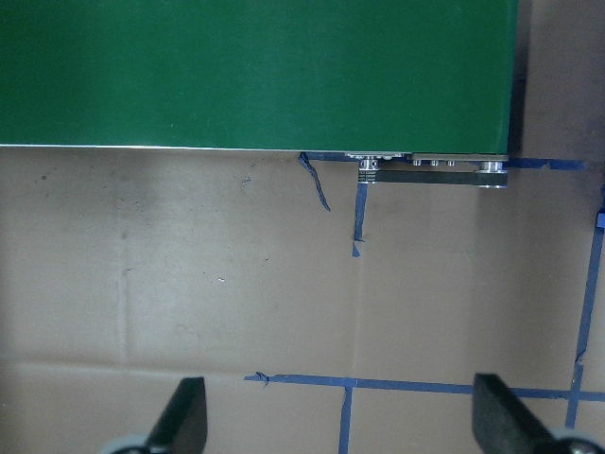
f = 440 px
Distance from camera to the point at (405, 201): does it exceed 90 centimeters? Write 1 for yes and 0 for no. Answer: 0
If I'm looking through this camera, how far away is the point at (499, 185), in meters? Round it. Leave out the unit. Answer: 0.36
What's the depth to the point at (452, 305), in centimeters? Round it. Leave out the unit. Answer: 46
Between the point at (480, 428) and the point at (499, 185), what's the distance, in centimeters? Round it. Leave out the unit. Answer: 27
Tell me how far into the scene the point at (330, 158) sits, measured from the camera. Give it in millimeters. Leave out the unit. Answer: 440
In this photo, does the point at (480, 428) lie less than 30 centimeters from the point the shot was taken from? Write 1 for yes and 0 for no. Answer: 1
